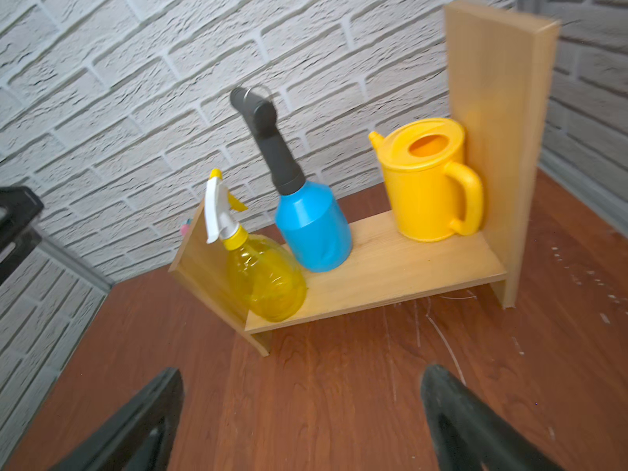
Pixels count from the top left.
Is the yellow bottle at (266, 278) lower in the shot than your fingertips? no
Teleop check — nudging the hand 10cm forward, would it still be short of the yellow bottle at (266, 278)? yes
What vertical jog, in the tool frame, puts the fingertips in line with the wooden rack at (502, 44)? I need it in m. up 0.115m
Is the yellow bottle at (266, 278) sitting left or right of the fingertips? left
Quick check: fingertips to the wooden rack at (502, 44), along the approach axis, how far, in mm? about 161mm
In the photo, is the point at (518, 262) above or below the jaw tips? above
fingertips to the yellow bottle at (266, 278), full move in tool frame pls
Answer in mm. left 51mm, then down 118mm, then forward 220mm
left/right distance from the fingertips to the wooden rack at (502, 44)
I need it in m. right 0.139m
